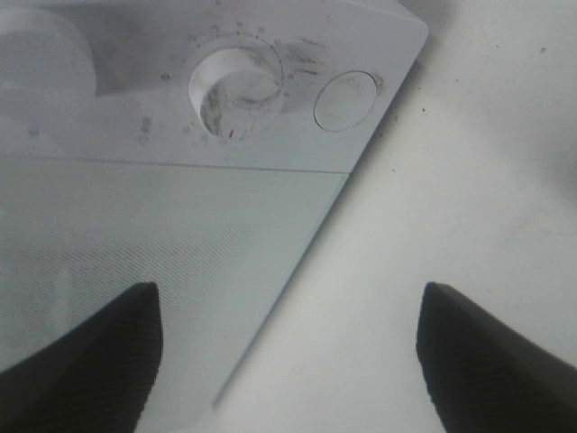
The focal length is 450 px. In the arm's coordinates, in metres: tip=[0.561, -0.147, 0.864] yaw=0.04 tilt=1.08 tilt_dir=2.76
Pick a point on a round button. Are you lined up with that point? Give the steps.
Round button: pixel (347, 98)
Spot straight below the gripper: (550, 278)
Offset right in the image ≈ -0.077 m
Offset up in the image ≈ 0.083 m
Image right, in the arm's axes = (cos(yaw), sin(yaw)) = (cos(0.04), sin(0.04)) = (0.999, 0.040)
Image up, in the arm's axes = (-sin(yaw), cos(yaw)) = (-0.040, 0.999)
Move = offset right × image right + offset up × image up = -0.077 × (0.999, 0.040) + 0.083 × (-0.040, 0.999) = (-0.080, 0.080) m
Target = tip + move = (0.561, -0.147) + (-0.080, 0.080) = (0.481, -0.067) m
Distance to move = √((-0.080)² + 0.080²) = 0.113 m
Lined up (within 0.02 m)? 0.113 ≥ 0.02, so no
